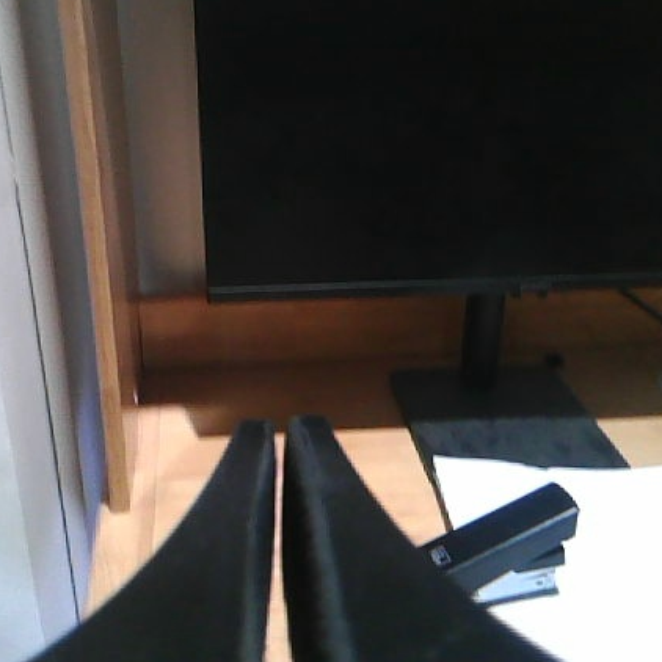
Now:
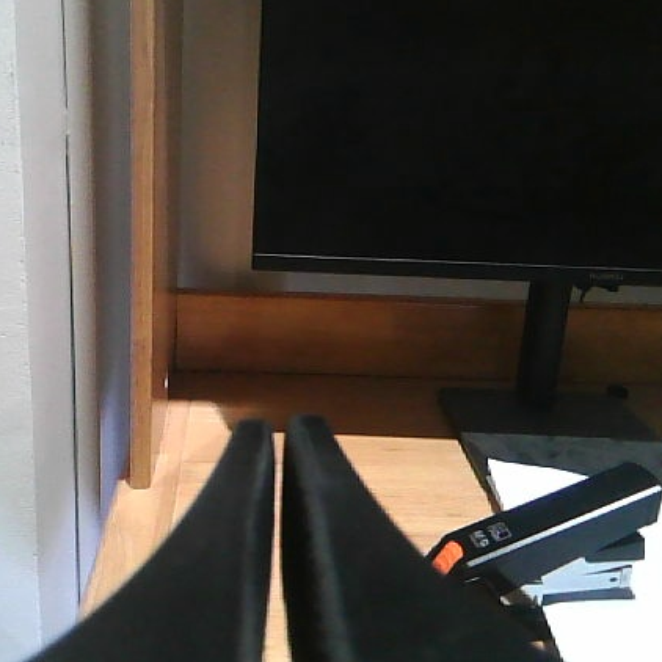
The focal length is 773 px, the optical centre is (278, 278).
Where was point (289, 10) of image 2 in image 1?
[224, 62]
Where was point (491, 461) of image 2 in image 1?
[437, 459]
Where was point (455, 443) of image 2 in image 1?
[406, 433]
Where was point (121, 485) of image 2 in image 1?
[103, 509]
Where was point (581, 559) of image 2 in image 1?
[511, 572]
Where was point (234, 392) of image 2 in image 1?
[201, 393]
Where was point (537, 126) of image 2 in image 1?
[468, 153]
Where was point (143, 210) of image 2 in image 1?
[99, 272]
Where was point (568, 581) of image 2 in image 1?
[503, 588]
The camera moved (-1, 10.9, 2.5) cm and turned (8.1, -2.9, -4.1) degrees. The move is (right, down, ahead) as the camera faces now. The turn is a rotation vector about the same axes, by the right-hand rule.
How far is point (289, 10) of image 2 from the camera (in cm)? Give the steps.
Same point in image 1: (224, 62)
Lens distortion: small
With the camera's turn undone = (224, 62) rotated by (-8.1, 2.9, 4.1) degrees = (275, 174)
Shift in y = 174 - 10 = 164 px
Pixels from centre = 174 - 278 = -104 px
Depth = (focal length * move down - pixels from centre * move ahead) / shift = (773 * 10.9 - (-104) * 2.5) / 164 = (8425.7 - (-260)) / 164 = 8685.7 / 164 = 53.0 cm
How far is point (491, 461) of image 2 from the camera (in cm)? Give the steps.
Same point in image 1: (437, 459)
Lens distortion: small
With the camera's turn undone = (437, 459) rotated by (-8.1, 2.9, 4.1) degrees = (468, 595)
Shift in y = 595 - 461 = 134 px
Pixels from centre = 595 - 278 = 317 px
Depth = (focal length * move down - pixels from centre * move ahead) / shift = (773 * 10.9 - 317 * 2.5) / 134 = (8425.7 - 792.5) / 134 = 7633.2 / 134 = 57.0 cm
